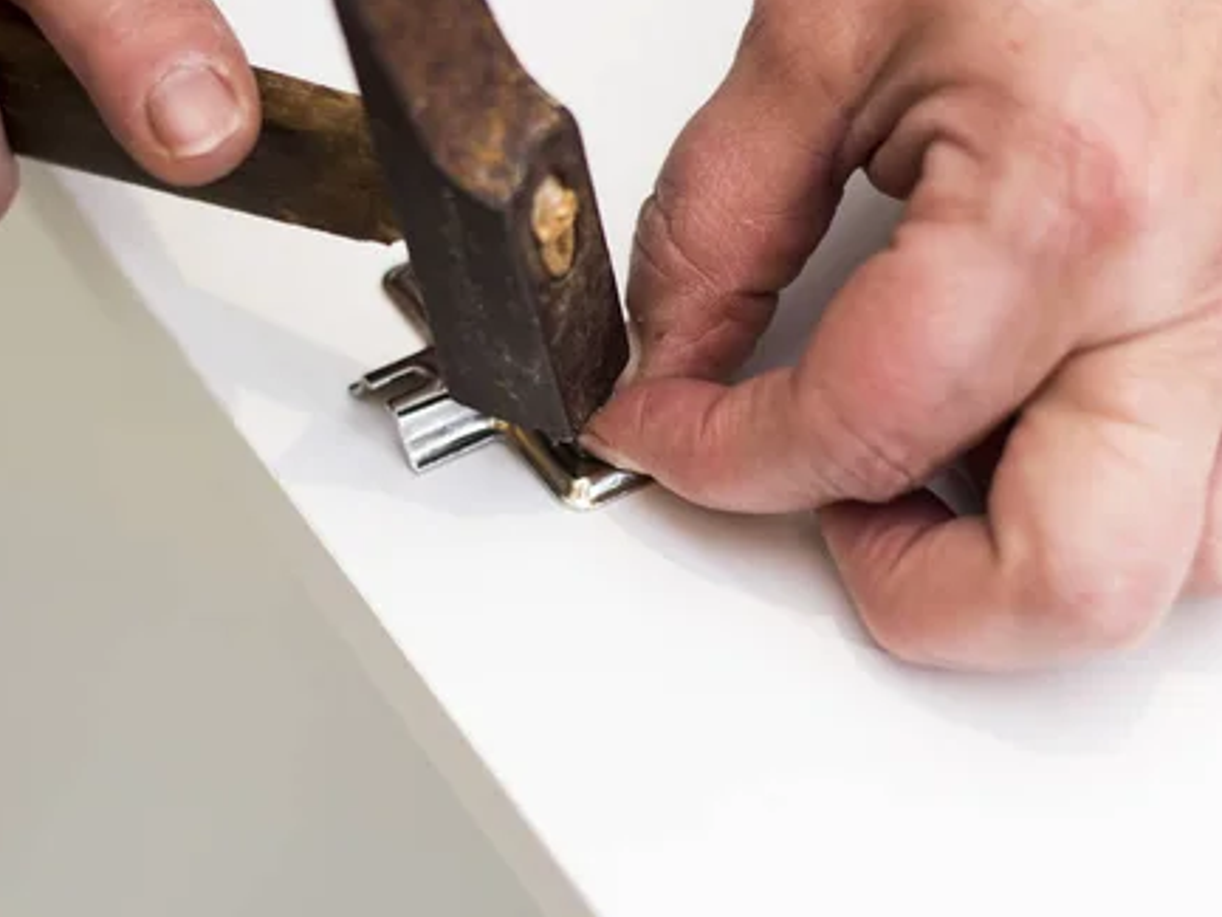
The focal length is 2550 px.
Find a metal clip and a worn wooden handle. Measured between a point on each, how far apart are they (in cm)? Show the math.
Metal clip: pixel (472, 427), depth: about 40.9 cm
Worn wooden handle: pixel (266, 181), depth: about 39.3 cm
Gap in the image plane: about 4.9 cm
Depth gap = 40.9 - 39.3 = 1.6 cm
Straight-line distance = sqrt(gap in the image plane^2 + depth gap^2) = sqrt(4.9^2 + 1.6^2) = 5.2 cm
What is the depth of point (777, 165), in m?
0.392
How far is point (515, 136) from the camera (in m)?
0.344
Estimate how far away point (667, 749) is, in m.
0.374
